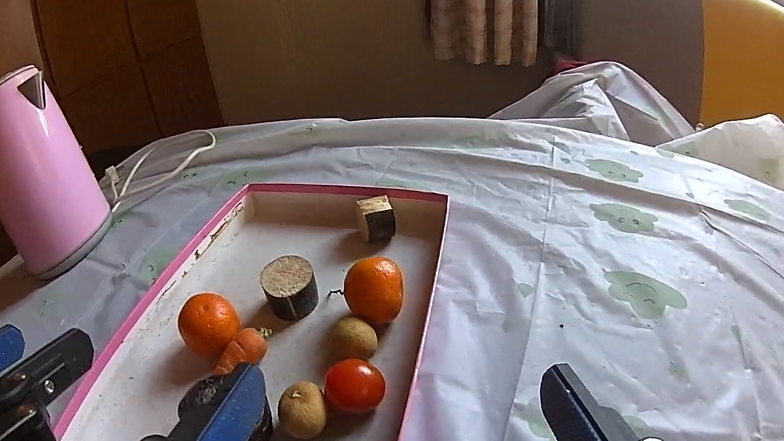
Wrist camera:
Query: Which half of the photo, left or right, would you crop off to get rid of the part of the tray at (122,396)?
Result: left
Query: What sign is the tray at (122,396)'s horizontal offset from centre if rightward counts as positive, positive or negative?
Result: negative
